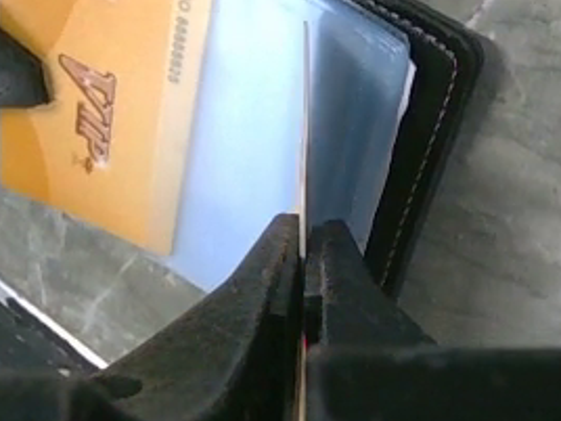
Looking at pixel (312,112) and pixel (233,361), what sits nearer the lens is pixel (233,361).
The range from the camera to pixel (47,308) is 29.4 centimeters.
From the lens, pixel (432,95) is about 15.3 centimeters away.
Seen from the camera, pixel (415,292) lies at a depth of 18.7 centimeters.
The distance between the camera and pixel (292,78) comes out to 16.6 centimeters.
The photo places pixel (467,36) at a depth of 15.2 centimeters.
